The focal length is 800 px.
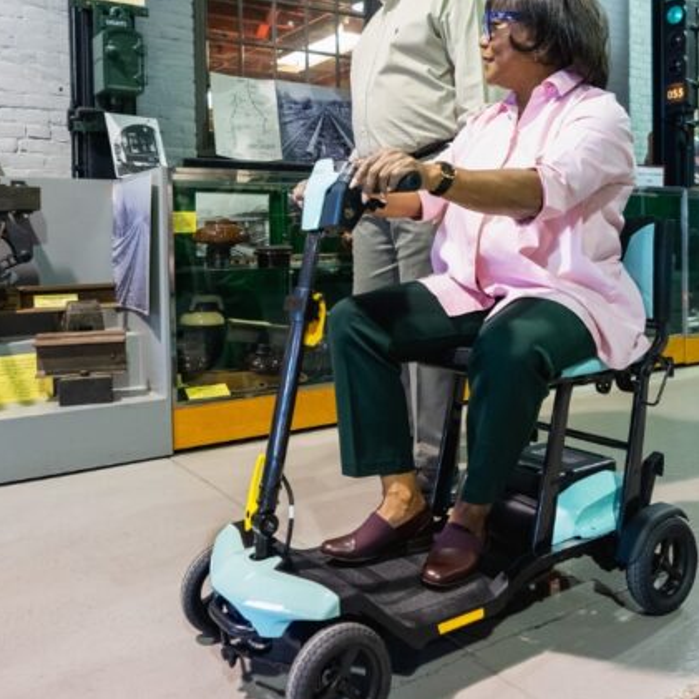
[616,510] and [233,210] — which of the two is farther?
[233,210]

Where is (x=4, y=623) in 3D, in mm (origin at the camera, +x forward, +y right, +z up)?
(1578, -670, -530)

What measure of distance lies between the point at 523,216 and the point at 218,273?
1.86 m

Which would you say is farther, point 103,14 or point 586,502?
point 103,14

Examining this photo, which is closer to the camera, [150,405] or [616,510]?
[616,510]

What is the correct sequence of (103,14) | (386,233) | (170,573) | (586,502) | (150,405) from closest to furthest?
(586,502)
(170,573)
(386,233)
(150,405)
(103,14)

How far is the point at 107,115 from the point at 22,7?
0.69 m

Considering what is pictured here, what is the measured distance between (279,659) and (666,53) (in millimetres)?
5919

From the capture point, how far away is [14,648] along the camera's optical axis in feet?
4.86

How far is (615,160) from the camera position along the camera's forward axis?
1380mm

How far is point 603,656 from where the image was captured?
1430 millimetres

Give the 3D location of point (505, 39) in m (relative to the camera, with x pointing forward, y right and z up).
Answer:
(1.49, 0.30, 0.59)

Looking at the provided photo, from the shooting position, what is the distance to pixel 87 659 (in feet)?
4.71

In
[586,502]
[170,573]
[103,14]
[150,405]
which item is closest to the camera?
[586,502]

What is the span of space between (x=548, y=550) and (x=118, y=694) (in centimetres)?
77

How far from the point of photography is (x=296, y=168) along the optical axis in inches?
177

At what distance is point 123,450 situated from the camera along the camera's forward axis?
8.81ft

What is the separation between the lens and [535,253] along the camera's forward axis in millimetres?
1469

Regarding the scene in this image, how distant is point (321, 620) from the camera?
1150mm

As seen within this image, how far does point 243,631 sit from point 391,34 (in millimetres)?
1539

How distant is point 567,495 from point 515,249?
0.47m

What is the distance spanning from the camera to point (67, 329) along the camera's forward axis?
2775mm

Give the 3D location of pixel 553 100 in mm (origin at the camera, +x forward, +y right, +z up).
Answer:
(1500, 391, 478)
